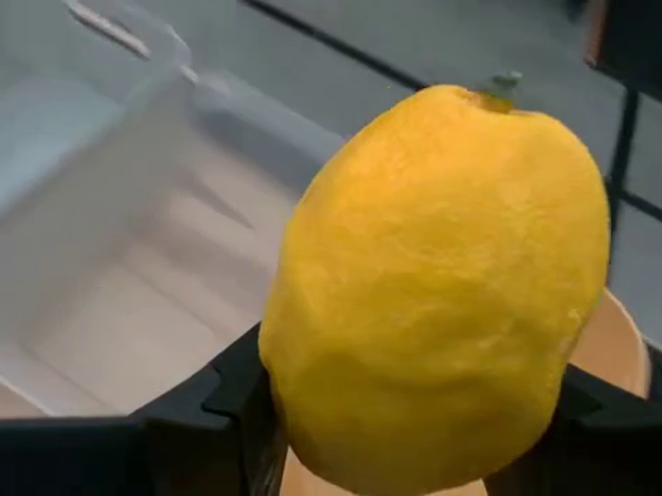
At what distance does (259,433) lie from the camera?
7.0 cm

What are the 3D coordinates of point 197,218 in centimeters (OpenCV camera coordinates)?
(-8.4, -1.9, 28.2)

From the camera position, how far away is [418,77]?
180.6 cm

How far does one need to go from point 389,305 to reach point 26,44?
13.70 inches

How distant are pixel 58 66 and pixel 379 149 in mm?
330

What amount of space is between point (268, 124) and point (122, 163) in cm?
10.1

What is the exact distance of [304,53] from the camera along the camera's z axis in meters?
1.738

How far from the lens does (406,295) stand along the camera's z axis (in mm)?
56

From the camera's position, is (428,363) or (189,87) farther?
(189,87)

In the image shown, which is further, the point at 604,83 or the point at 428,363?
the point at 604,83

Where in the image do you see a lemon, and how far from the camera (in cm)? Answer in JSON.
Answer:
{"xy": [436, 288], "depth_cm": 5.5}

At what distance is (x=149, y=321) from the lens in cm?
24.3

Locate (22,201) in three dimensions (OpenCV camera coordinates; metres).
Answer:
(-0.184, -0.028, 0.266)

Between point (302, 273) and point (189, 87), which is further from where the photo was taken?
point (189, 87)

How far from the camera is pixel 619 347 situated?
0.214 metres

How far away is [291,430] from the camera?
0.070 m

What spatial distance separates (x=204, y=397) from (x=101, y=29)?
28.4 cm

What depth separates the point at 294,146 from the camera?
0.283 meters
